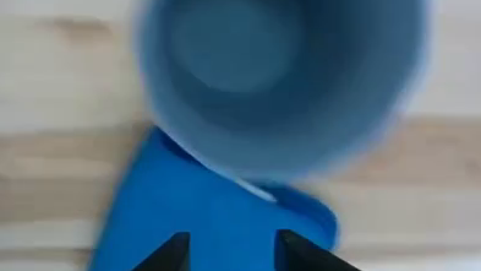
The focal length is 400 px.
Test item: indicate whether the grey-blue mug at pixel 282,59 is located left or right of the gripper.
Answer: right
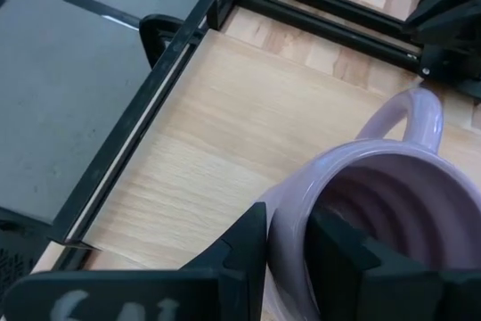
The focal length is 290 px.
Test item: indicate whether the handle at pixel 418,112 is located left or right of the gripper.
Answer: right
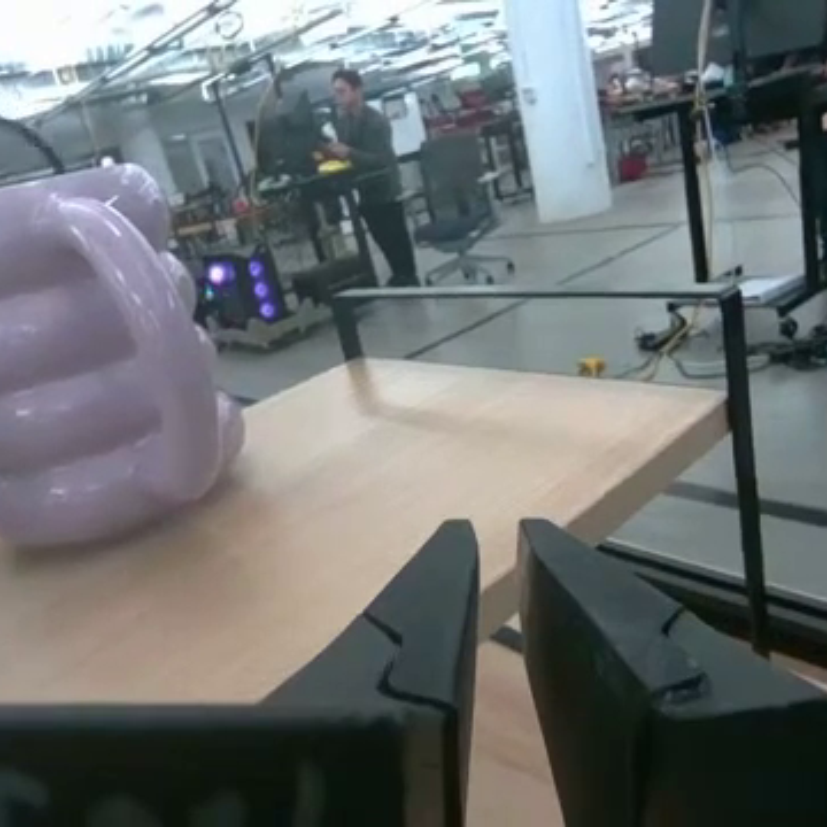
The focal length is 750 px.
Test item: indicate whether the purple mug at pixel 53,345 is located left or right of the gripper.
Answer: left
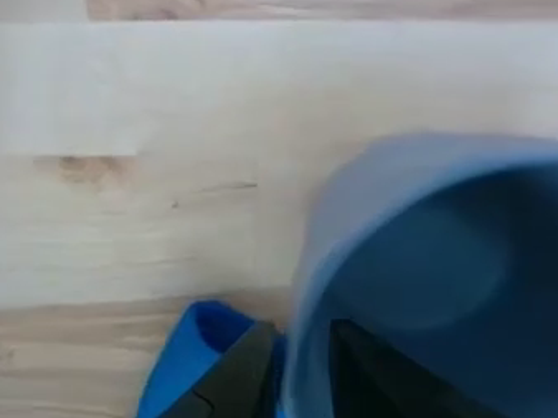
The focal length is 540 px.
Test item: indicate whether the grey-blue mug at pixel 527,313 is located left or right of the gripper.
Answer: right
